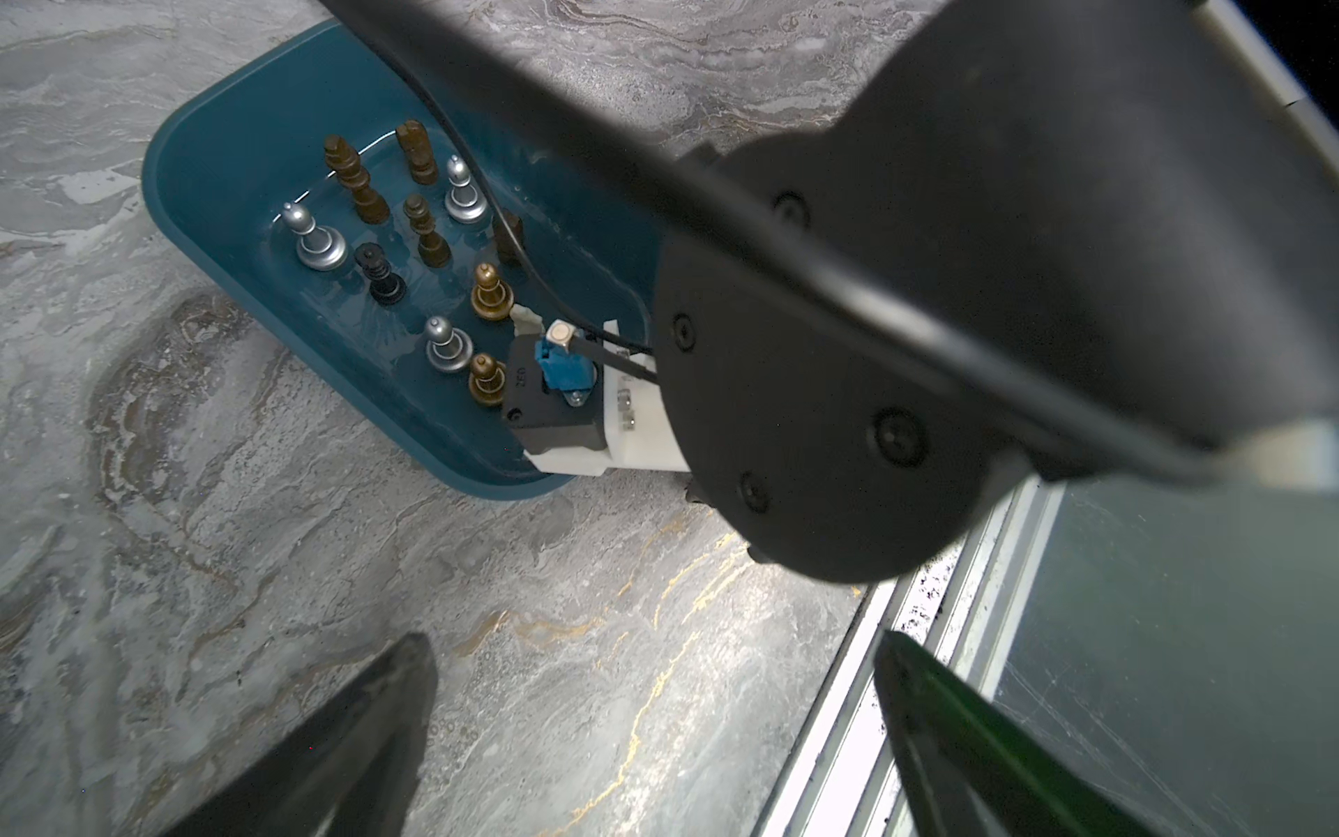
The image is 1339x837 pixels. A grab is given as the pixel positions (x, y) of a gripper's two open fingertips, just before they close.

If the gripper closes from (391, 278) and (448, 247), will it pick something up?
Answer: No

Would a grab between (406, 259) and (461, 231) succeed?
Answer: Yes

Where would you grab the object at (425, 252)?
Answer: [[415, 269], [446, 213]]

